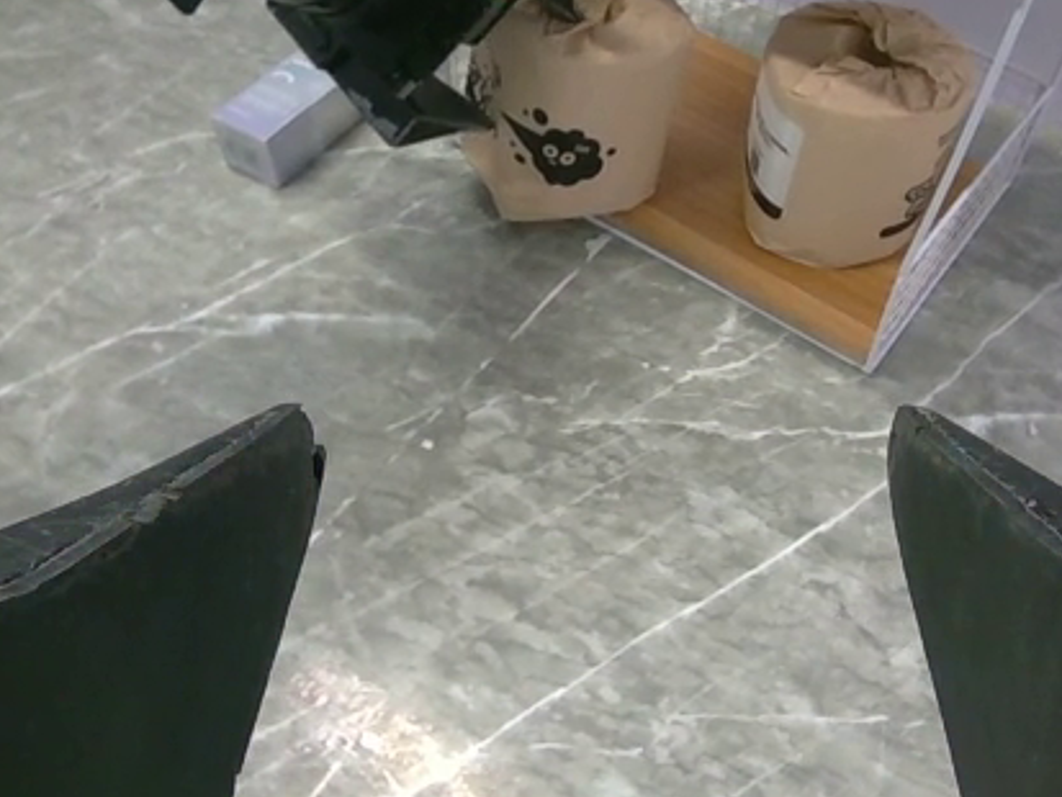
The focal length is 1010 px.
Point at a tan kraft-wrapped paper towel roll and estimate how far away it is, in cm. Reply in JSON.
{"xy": [862, 86], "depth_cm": 49.8}
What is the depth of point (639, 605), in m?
0.455
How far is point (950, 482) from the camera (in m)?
0.119
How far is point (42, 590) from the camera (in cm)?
8.2
